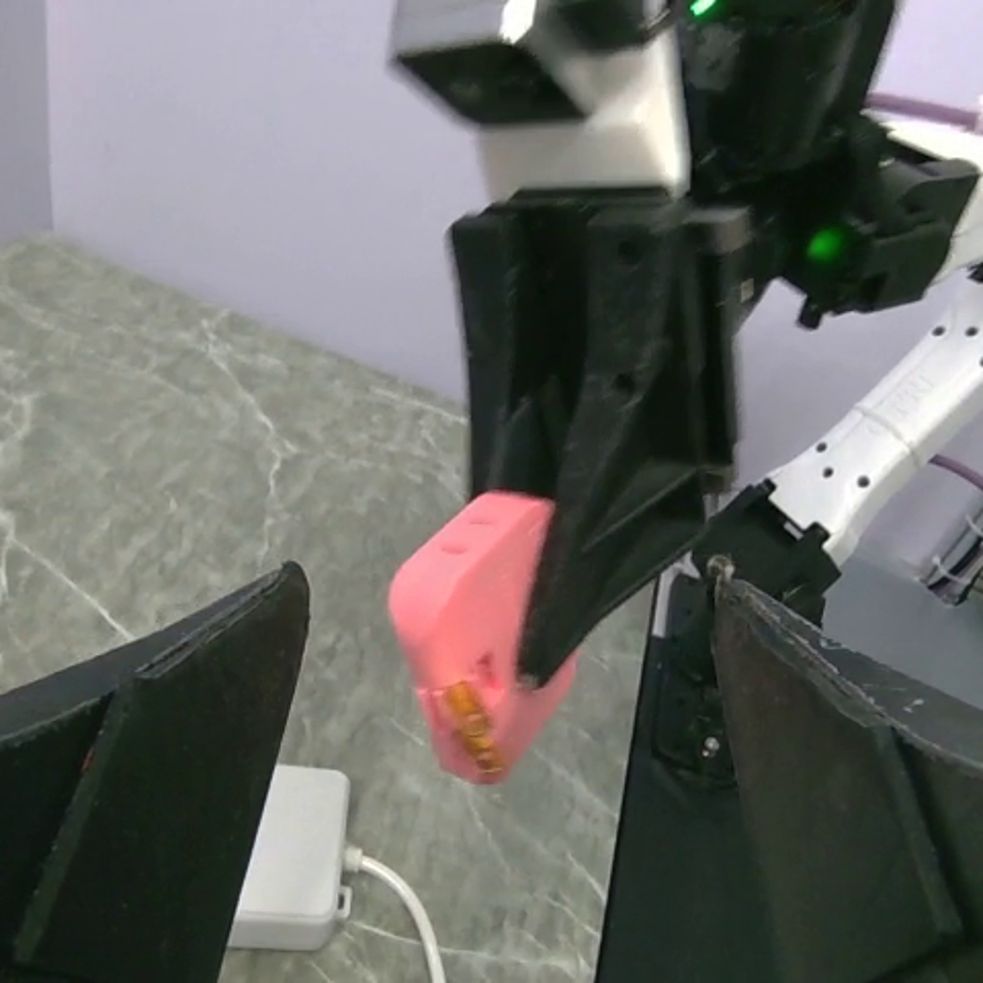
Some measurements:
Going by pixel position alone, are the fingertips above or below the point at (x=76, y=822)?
The fingertips appear above the point at (x=76, y=822) in the image.
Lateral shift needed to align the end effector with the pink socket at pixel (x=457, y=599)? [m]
Best guess: 0.013 m to the left.
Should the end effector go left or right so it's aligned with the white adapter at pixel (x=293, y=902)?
I'd say left.
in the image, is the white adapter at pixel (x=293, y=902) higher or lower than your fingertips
The white adapter at pixel (x=293, y=902) is lower in the image.
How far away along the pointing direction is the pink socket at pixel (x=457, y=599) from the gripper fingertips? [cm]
1.5 cm forward.
